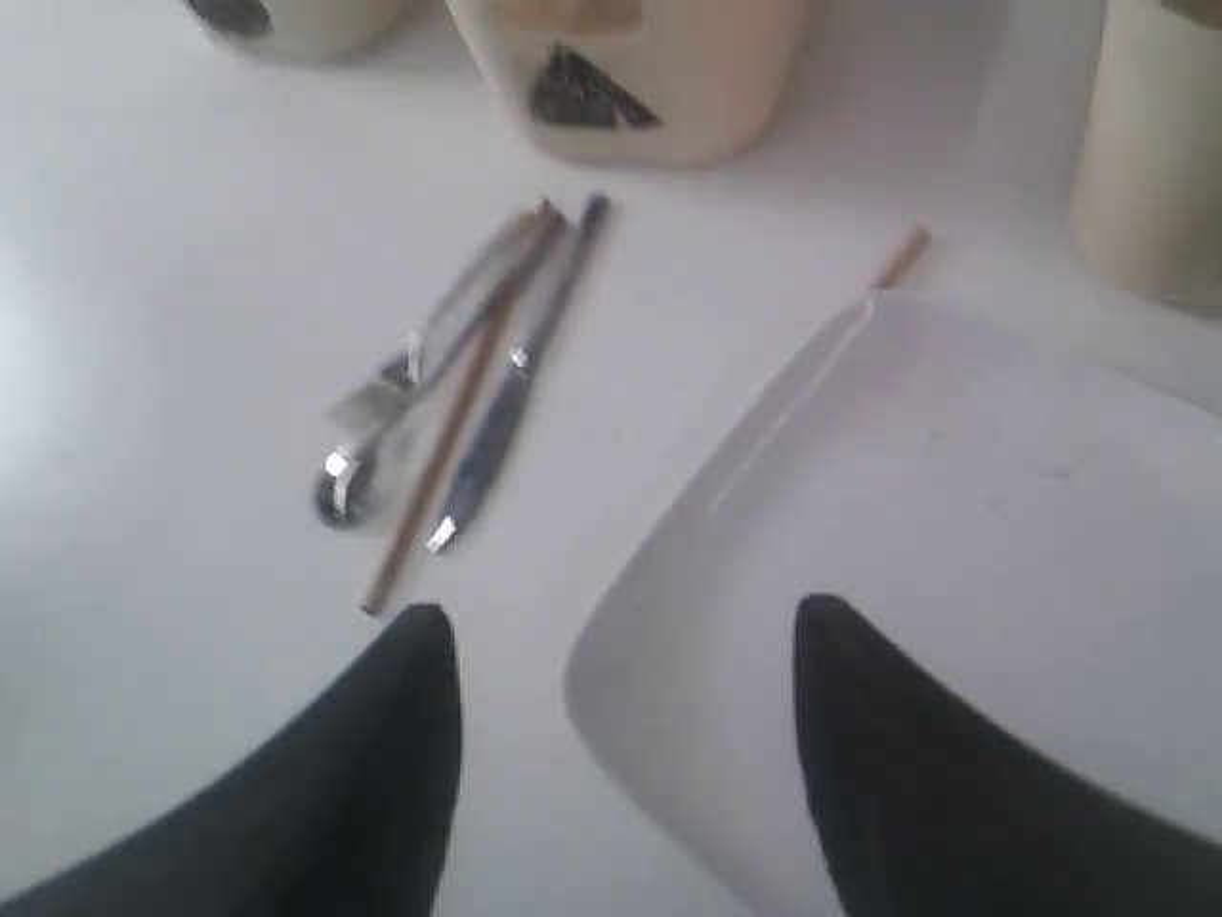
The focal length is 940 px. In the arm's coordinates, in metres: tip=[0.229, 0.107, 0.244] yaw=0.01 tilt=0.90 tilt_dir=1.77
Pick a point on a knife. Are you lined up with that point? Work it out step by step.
Knife: pixel (478, 472)
Going straight down, the gripper lands at: (746, 857)
Offset right in the image ≈ -0.112 m
Offset up in the image ≈ 0.161 m
Image right, in the arm's axes = (cos(yaw), sin(yaw)) = (cos(0.01), sin(0.01)) = (1.000, 0.010)
Image up, in the arm's axes = (-sin(yaw), cos(yaw)) = (-0.010, 1.000)
Move = offset right × image right + offset up × image up = -0.112 × (1.000, 0.010) + 0.161 × (-0.010, 1.000) = (-0.114, 0.160) m
Target = tip + move = (0.229, 0.107) + (-0.114, 0.160) = (0.115, 0.267) m
Length of the move = √((-0.114)² + 0.160²) = 0.196 m
Lined up (within 0.02 m)? 0.196 ≥ 0.02, so no
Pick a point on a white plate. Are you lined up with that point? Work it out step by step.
White plate: pixel (1007, 501)
Going straight down, the gripper lands at: (746, 857)
Offset right in the image ≈ 0.109 m
Offset up in the image ≈ 0.128 m
Image right, in the arm's axes = (cos(yaw), sin(yaw)) = (cos(0.01), sin(0.01)) = (1.000, 0.010)
Image up, in the arm's axes = (-sin(yaw), cos(yaw)) = (-0.010, 1.000)
Move = offset right × image right + offset up × image up = 0.109 × (1.000, 0.010) + 0.128 × (-0.010, 1.000) = (0.108, 0.129) m
Target = tip + move = (0.229, 0.107) + (0.108, 0.129) = (0.337, 0.236) m
Length of the move = √(0.108² + 0.129²) = 0.168 m
Lined up (within 0.02 m)? 0.168 ≥ 0.02, so no
